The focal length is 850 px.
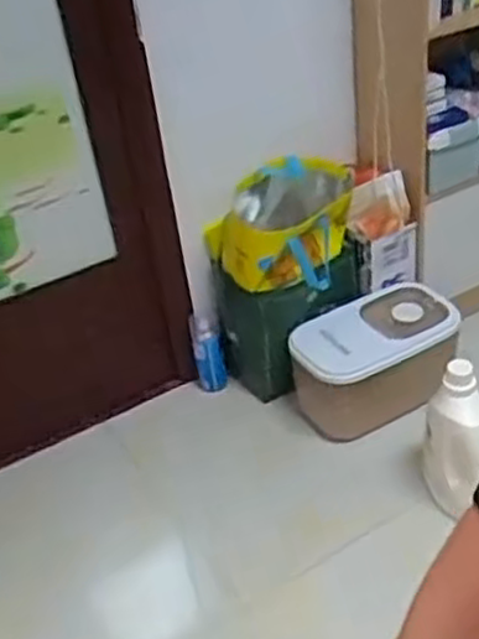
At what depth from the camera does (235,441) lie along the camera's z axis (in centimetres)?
197.0

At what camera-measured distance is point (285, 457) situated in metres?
1.986

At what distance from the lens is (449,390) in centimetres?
150.5

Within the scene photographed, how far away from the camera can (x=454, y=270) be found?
2000 millimetres

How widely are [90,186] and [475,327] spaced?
964 millimetres

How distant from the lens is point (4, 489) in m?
1.853

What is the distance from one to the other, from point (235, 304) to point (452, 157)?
22.84 inches

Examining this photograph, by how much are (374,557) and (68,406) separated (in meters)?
0.750

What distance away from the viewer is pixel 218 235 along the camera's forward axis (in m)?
1.749

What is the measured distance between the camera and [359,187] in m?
1.790

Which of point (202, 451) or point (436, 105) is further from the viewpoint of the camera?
point (202, 451)

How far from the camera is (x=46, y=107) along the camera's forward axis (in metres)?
1.592

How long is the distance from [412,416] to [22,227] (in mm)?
948

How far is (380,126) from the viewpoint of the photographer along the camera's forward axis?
73.31 inches

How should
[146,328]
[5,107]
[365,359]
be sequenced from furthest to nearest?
[146,328], [365,359], [5,107]

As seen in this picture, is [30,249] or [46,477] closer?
[30,249]

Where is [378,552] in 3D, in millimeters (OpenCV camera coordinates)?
(264, 443, 1594)

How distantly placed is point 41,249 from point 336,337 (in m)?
0.618

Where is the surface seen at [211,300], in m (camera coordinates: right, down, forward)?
(-0.062, -0.043, 1.945)

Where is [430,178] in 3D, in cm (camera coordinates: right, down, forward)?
(42.3, -31.1, 186.2)

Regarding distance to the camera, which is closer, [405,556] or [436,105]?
[405,556]

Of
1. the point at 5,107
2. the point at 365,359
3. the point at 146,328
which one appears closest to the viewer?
the point at 5,107

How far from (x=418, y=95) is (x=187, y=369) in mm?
808
